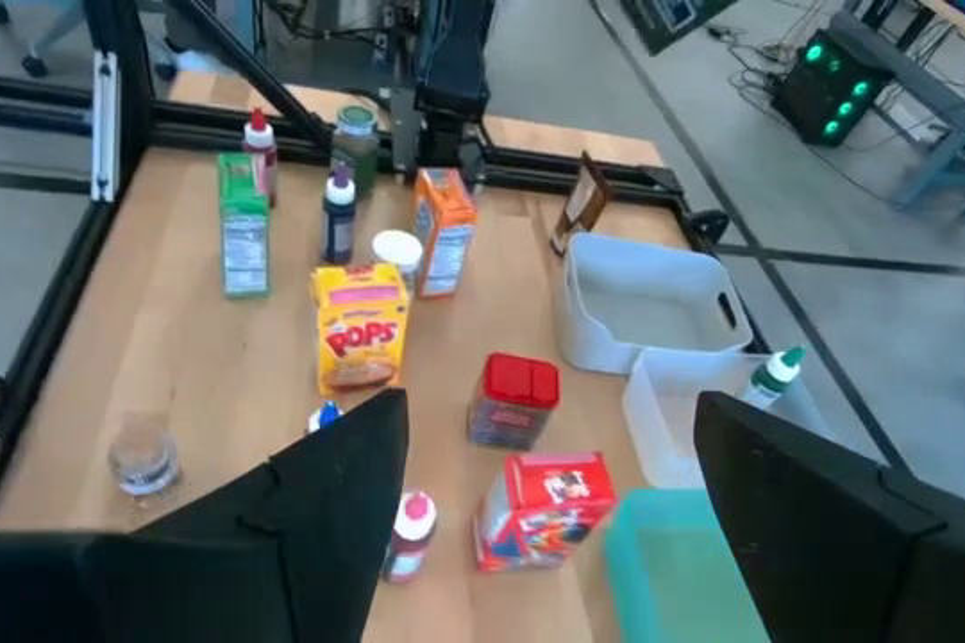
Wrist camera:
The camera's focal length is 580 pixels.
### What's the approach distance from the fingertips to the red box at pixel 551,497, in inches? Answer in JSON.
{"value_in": 8.6}

